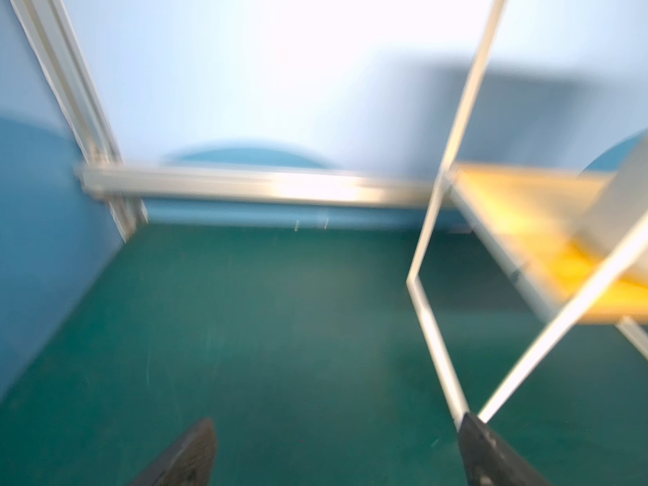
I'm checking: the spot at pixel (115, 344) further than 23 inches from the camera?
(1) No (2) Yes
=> (1) No
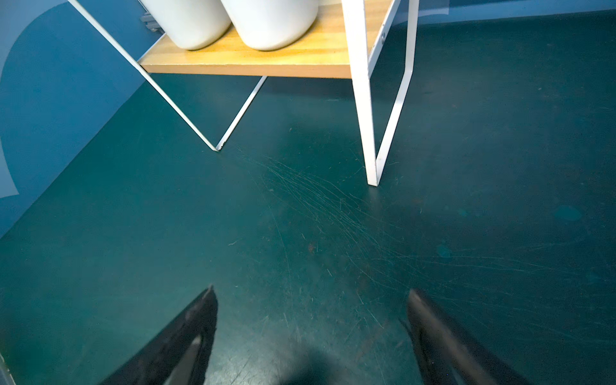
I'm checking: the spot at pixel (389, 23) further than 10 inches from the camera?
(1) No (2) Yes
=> (1) No
